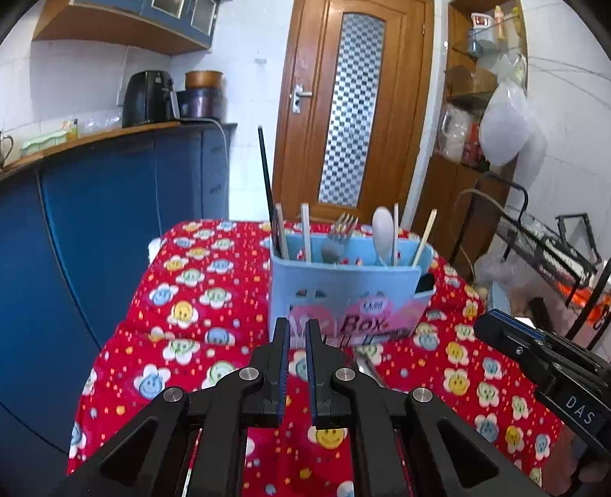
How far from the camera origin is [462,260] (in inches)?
31.16

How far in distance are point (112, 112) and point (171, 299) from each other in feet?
4.069

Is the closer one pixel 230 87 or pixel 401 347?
pixel 401 347

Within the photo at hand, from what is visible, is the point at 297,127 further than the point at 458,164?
Yes

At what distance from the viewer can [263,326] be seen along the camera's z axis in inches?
11.48

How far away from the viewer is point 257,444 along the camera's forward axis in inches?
5.96

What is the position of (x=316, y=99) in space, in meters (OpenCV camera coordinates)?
(0.065, -0.860, 1.244)

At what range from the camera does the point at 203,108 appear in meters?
1.095

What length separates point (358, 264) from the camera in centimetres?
28.7

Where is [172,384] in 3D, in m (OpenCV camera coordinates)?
(-0.126, 0.127, 0.184)

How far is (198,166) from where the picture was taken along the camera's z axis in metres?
1.062

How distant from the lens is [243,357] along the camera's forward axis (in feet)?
0.753

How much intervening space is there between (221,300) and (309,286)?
0.468 feet

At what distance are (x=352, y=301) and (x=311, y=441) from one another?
0.135 metres

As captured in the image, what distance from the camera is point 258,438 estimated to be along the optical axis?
15.7 centimetres

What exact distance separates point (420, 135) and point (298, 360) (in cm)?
150.1

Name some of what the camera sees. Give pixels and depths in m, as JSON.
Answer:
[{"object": "bench", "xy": [209, 299], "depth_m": 0.297}]

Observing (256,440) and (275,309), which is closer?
(256,440)
